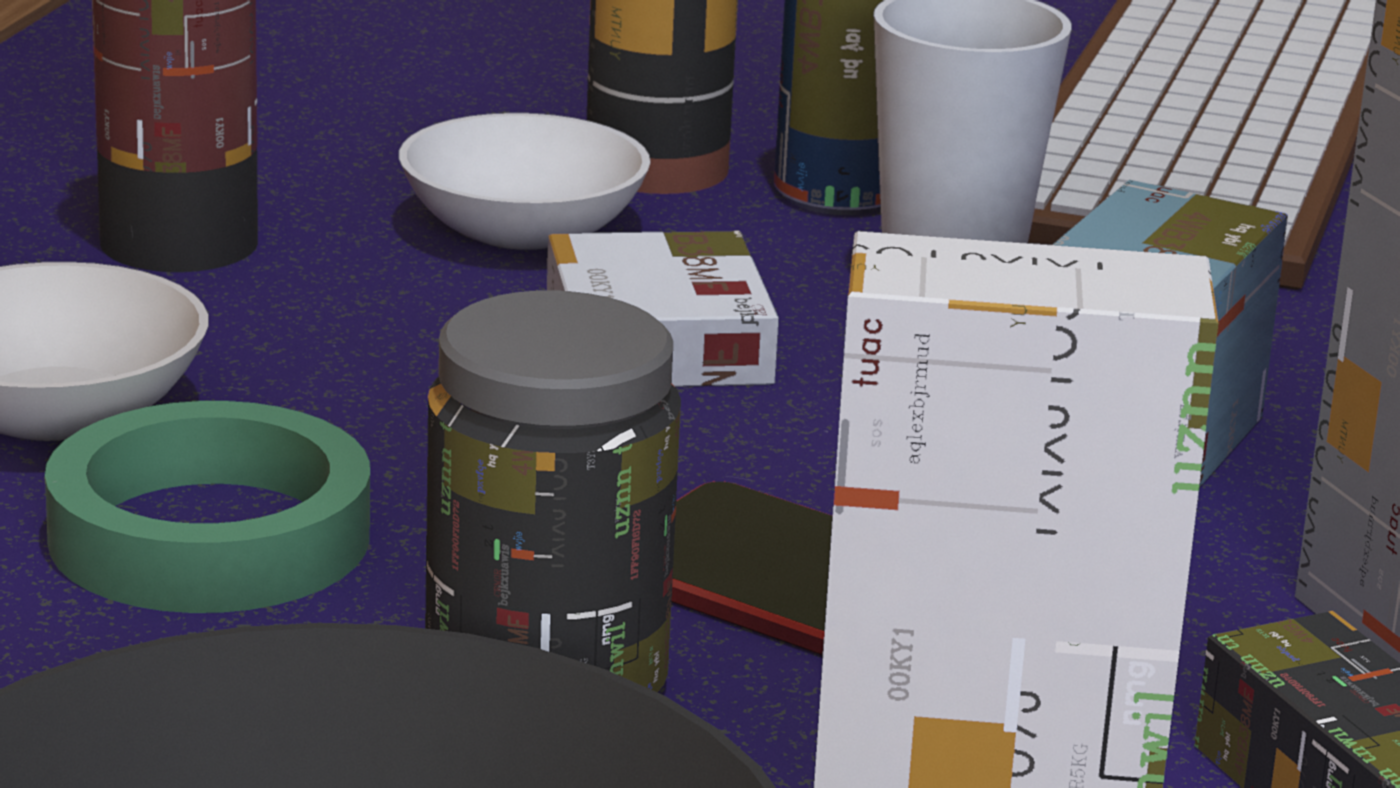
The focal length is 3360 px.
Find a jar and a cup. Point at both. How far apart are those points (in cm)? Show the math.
Jar: at (555, 479), depth: about 92.5 cm
Cup: at (965, 114), depth: about 121.5 cm
Gap across the image: about 18.4 cm
Depth gap = 121.5 - 92.5 = 29.0 cm
Total distance = sqrt(gap across the image^2 + depth gap^2) = sqrt(18.4^2 + 29.0^2) = 34.3 cm
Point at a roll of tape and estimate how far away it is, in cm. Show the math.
Position in the image: (217, 552)
Edge pixels: (46, 507), (369, 507)
Apparent span = 369 - 46 = 323 px
Actual span: about 9.9 cm
Distance = focal length * actual span / apparent span = 3360 * 9.9 / 323 = 103.0 cm
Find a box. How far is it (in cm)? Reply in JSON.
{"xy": [682, 295], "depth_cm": 119.4}
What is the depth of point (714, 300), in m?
1.191
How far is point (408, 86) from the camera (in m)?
1.458
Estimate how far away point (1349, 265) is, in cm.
101.0
